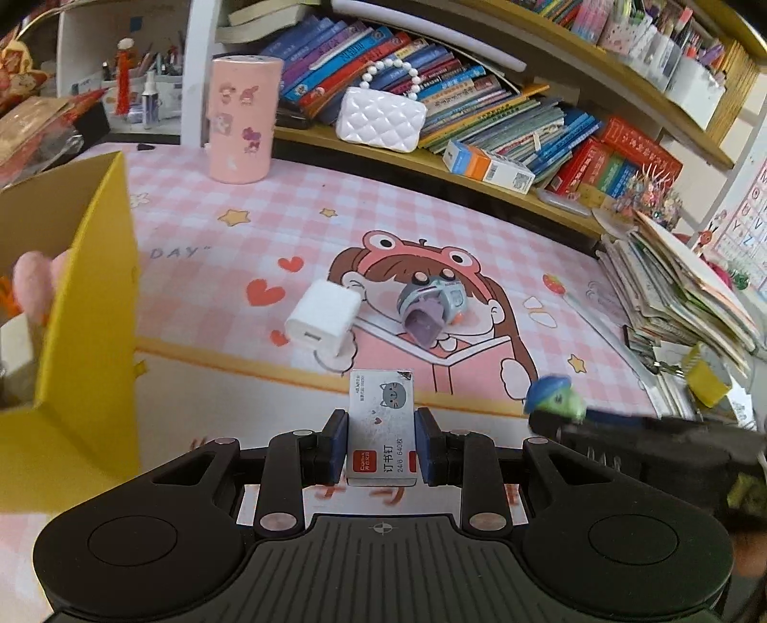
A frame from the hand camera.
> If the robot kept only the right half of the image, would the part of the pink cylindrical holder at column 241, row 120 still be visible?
no
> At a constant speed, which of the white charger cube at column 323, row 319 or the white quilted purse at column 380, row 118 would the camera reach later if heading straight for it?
the white quilted purse
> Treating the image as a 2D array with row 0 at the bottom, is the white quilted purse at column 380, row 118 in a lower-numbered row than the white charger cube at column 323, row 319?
no
